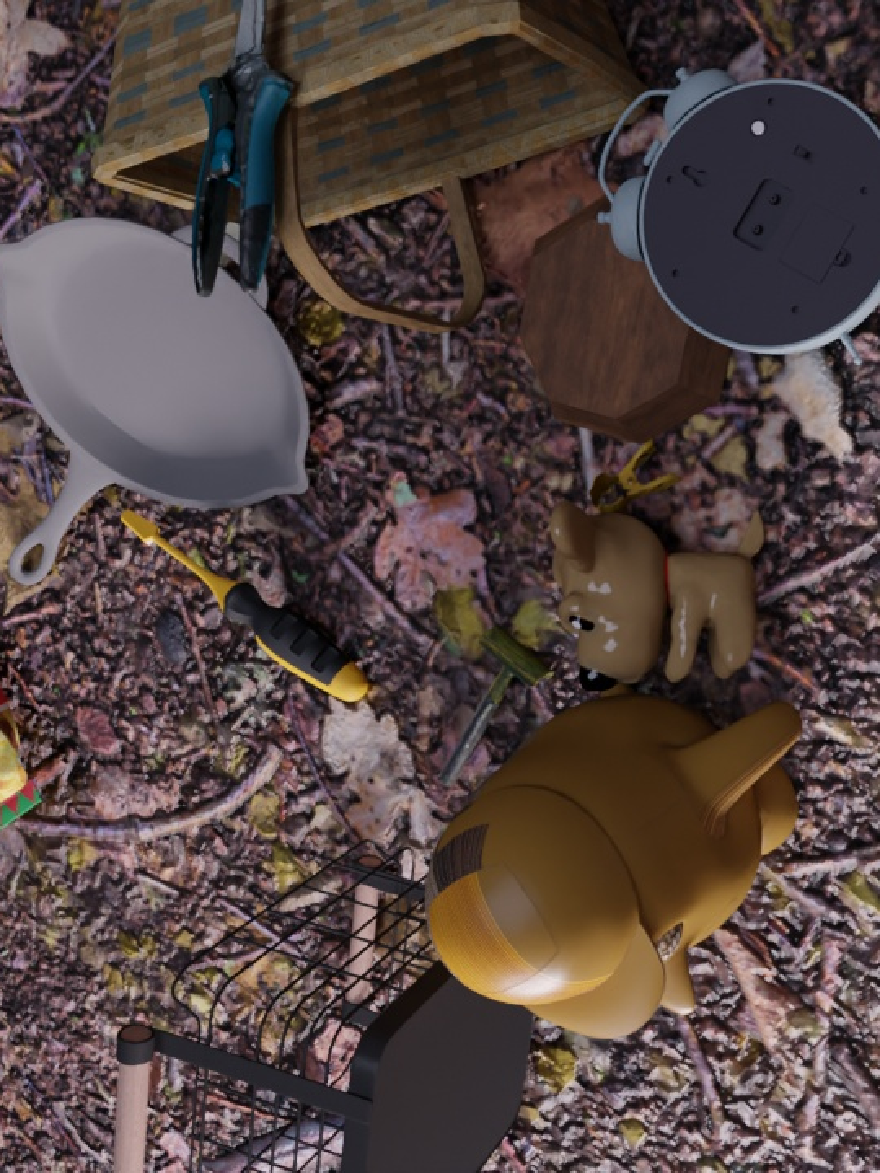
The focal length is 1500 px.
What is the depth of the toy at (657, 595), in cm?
76.1
